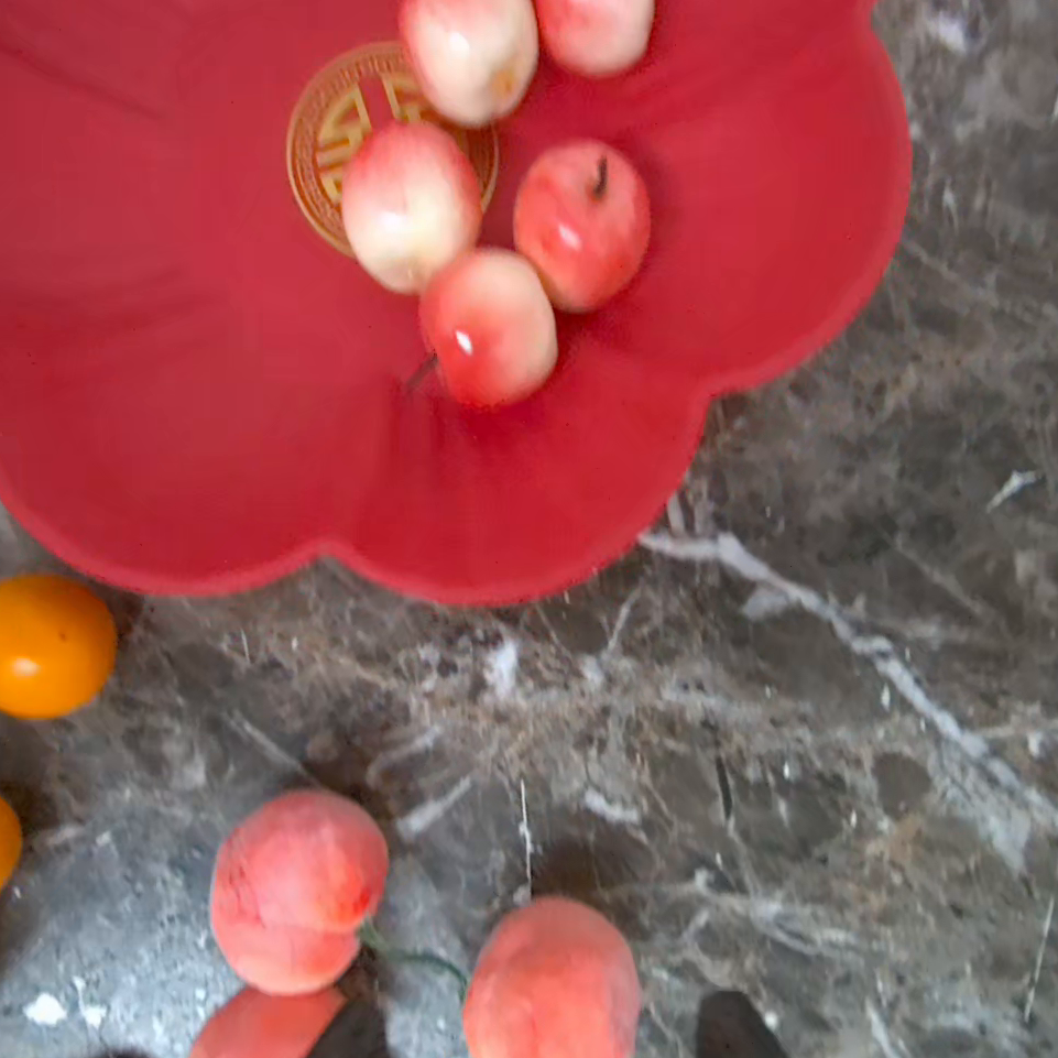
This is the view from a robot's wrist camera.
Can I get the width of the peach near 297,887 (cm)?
3.6
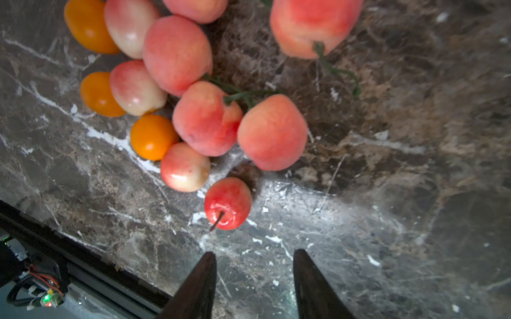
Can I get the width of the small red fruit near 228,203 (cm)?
3.3
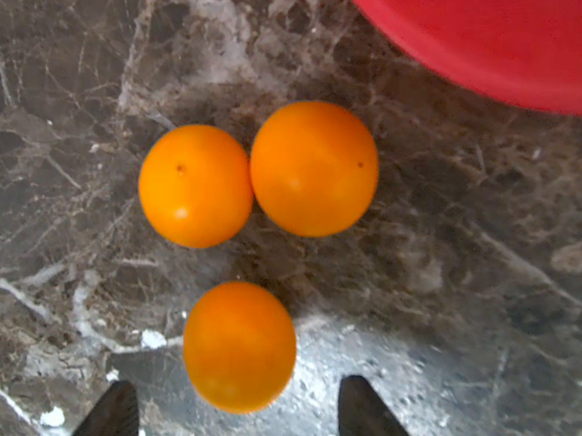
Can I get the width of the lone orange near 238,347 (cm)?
3.2
